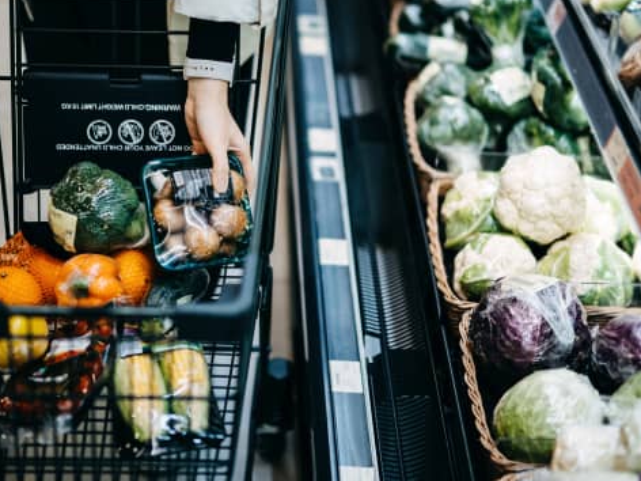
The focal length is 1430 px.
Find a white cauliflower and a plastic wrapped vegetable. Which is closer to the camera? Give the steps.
White cauliflower: at (541, 194), depth ≈ 226.7 cm
Plastic wrapped vegetable: at (528, 328), depth ≈ 199.9 cm
Compare the depths: 199.9 < 226.7
Answer: plastic wrapped vegetable
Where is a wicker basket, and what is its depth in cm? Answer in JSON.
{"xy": [465, 303], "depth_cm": 216.5}
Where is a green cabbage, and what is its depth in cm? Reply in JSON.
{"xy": [543, 412], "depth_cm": 190.3}
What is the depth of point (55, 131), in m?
1.911
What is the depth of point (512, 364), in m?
2.014
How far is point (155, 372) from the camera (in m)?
1.731
